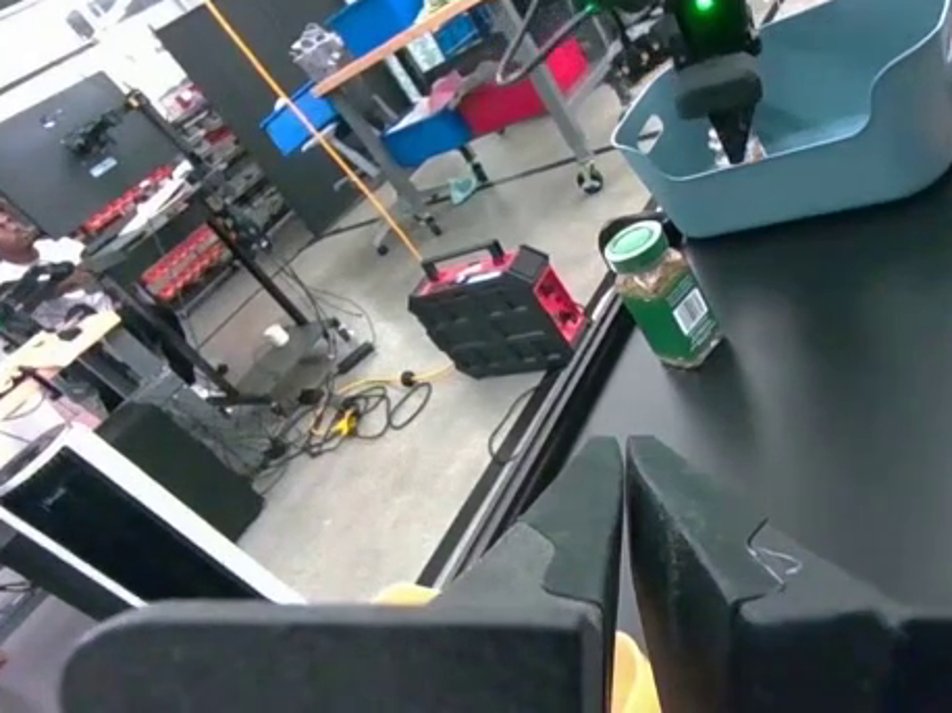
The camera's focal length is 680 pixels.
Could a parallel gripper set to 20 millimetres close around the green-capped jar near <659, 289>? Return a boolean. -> false
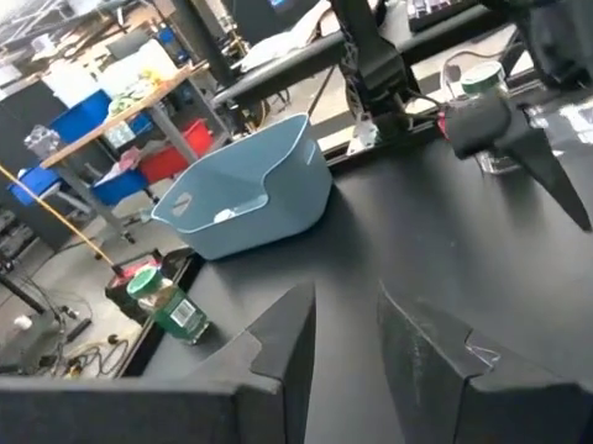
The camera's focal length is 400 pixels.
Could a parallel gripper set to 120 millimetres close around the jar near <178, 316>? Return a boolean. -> true
